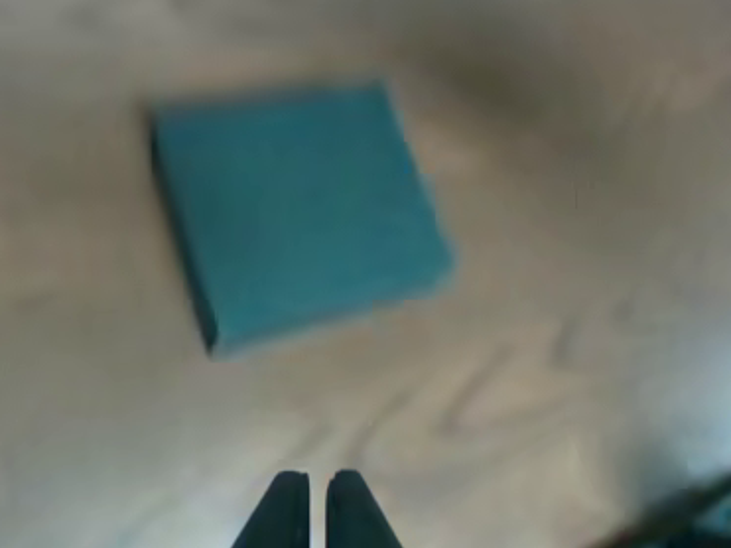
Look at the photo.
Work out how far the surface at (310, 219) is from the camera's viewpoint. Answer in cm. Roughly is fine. 50 cm
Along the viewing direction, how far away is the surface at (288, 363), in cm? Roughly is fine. 54 cm
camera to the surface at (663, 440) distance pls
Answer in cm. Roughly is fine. 64 cm
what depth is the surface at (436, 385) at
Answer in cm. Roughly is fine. 58 cm
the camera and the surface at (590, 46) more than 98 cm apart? No
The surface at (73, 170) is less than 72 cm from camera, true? Yes
